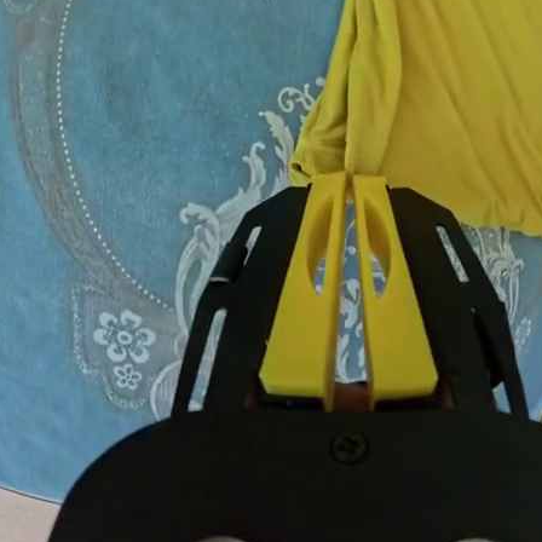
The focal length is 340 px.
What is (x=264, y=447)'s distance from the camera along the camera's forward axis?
0.186 feet

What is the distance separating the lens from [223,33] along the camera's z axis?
0.185 m

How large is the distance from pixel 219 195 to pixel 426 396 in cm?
18.1

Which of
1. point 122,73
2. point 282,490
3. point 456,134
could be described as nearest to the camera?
point 282,490

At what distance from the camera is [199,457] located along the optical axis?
0.057 m

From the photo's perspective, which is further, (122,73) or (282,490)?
(122,73)

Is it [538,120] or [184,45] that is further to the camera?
[538,120]

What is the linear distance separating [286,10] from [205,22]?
5.8 centimetres

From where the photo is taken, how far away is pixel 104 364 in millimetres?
222

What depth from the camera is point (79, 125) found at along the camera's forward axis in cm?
17.9

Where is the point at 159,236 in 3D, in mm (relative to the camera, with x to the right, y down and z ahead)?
(-71, -19, 212)

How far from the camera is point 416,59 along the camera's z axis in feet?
0.703

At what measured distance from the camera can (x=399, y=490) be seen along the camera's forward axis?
0.047 meters

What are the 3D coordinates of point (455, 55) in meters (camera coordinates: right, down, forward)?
(0.157, -0.184, 0.223)

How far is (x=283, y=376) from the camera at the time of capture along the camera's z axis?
0.070m

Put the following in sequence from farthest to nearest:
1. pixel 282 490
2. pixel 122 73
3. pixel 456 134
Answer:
pixel 456 134 → pixel 122 73 → pixel 282 490

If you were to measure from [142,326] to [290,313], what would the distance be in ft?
0.562

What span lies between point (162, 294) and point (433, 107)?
24.9 cm

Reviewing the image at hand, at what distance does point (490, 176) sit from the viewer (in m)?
0.267

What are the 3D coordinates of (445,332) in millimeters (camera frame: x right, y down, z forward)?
(38, 15, 69)

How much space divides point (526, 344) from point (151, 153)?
18.64 inches

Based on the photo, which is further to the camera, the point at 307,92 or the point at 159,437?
the point at 307,92

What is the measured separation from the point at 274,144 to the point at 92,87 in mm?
123
